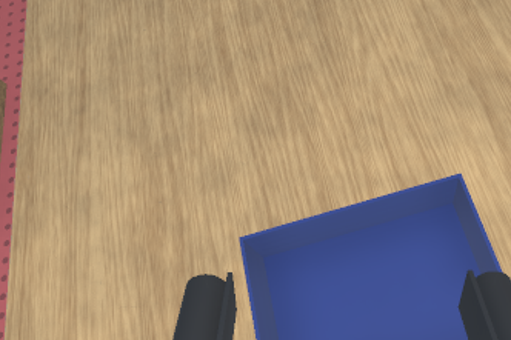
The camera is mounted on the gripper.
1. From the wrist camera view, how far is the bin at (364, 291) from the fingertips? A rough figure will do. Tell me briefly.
Around 35 centimetres to the bin.
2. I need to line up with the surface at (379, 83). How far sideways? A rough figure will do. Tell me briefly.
Looks like 7 centimetres right.
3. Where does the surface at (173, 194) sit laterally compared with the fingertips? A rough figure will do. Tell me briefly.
About 15 centimetres left.
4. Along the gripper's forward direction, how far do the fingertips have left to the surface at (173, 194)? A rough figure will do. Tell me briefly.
About 33 centimetres.
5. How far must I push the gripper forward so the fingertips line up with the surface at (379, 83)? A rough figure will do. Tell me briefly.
41 centimetres ahead.
